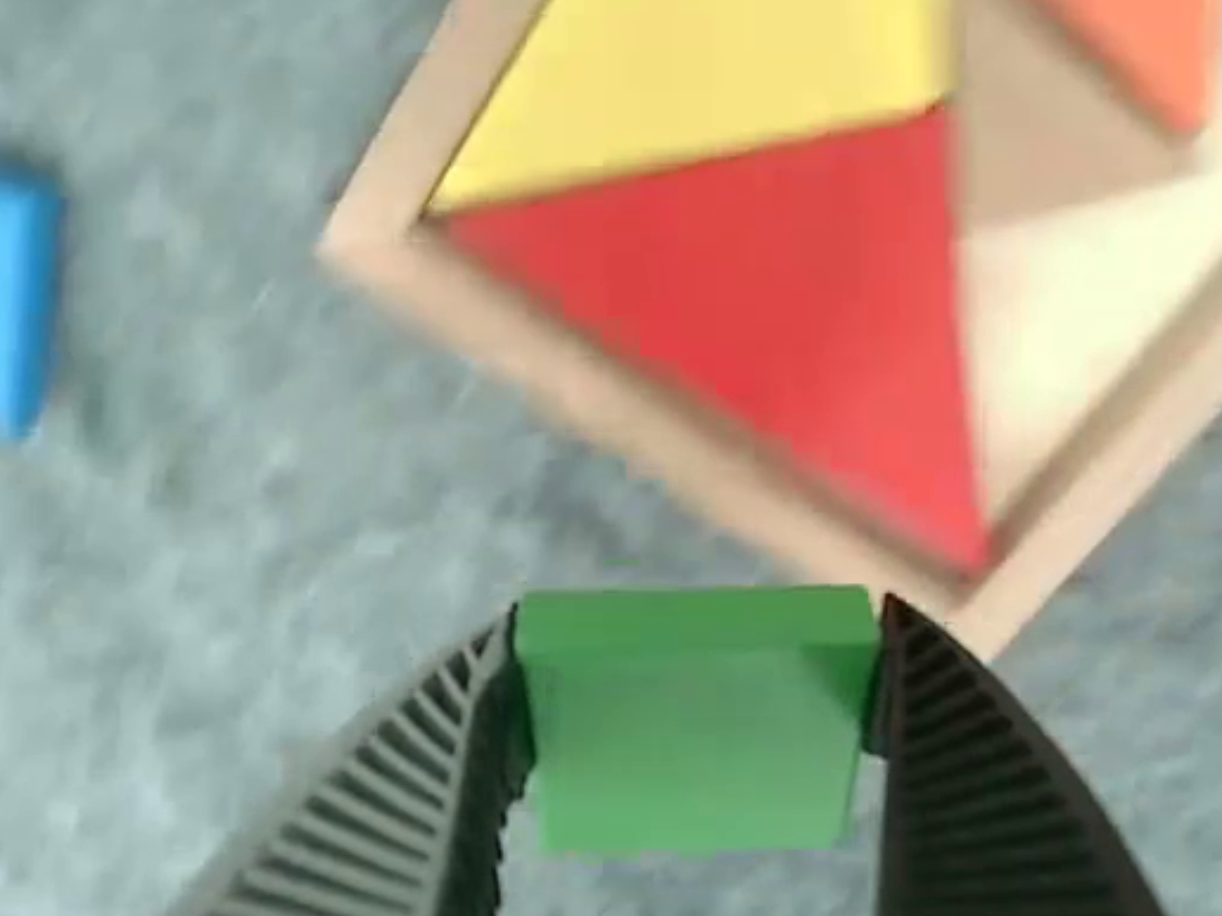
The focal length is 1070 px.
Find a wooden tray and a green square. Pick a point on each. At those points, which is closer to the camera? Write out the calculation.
Wooden tray: at (611, 414), depth: about 15.9 cm
Green square: at (691, 734), depth: about 12.3 cm
Depths: 12.3 < 15.9
Closer to the camera: green square
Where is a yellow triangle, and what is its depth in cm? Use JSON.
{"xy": [703, 60], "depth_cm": 14.1}
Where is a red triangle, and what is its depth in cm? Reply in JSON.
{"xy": [798, 295], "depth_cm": 15.3}
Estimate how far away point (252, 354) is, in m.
0.164
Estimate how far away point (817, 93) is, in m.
0.143
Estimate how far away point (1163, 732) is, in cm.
19.1
